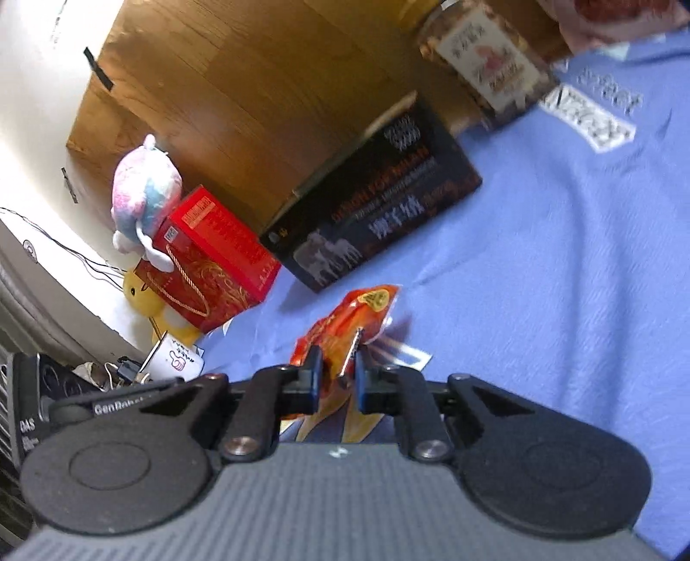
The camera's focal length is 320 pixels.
From where this photo was taken, how far away is the point at column 300, row 297? Use m. Answer in a sentence.

In this image, the depth of the point at column 300, row 297 is roughly 0.351 metres.

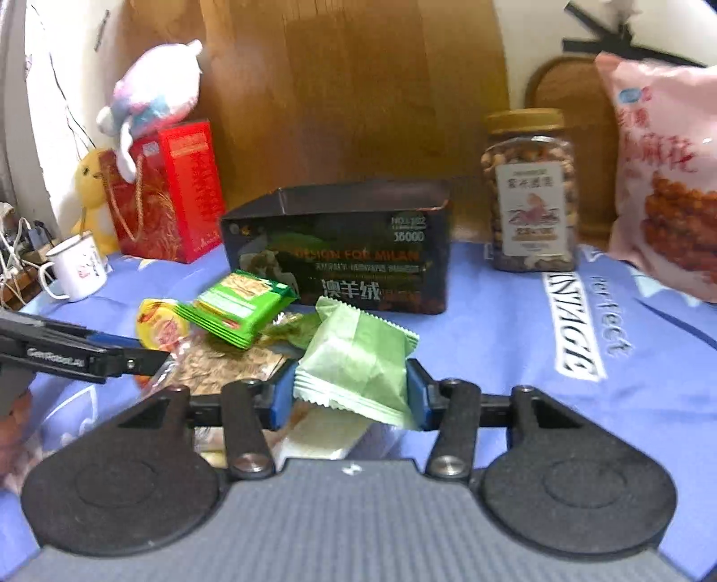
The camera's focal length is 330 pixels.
From where this photo was taken, how far away is the point at column 444, row 320? Use m. Answer in a sentence.

In this image, the depth of the point at column 444, row 320 is roughly 0.245 metres.

